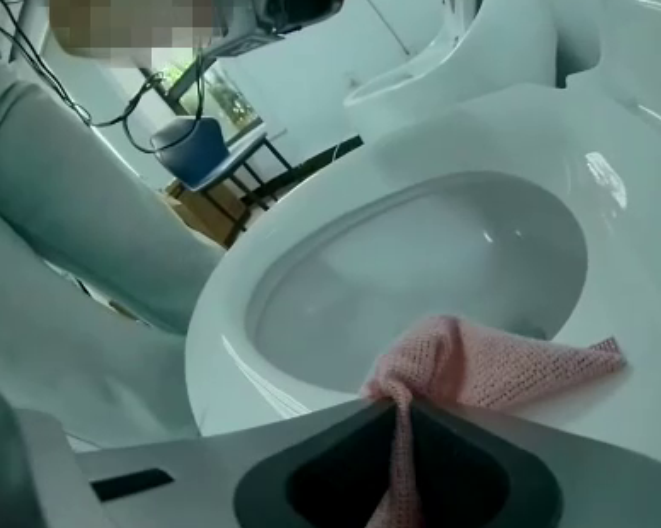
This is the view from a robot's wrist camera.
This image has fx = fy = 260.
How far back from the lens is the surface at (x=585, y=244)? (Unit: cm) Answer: 11.5 cm
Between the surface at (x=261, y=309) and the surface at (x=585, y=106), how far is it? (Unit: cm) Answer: 39.9 cm
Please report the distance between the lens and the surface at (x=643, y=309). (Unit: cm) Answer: 6.7 cm
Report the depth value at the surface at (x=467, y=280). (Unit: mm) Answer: 320 mm
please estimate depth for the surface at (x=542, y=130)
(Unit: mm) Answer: 156 mm
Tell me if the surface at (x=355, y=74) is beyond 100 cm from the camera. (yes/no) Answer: yes
